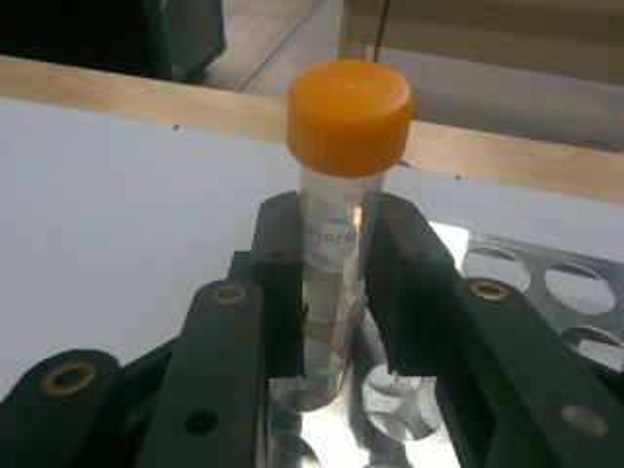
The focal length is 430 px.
- I'm about to grab the orange cap near x=351, y=96. How wide is it?
[A] 18 mm
[B] 33 mm
- A
- What depth does the camera see the orange cap near x=351, y=96 at?
[A] 37 mm
[B] 60 mm
- B
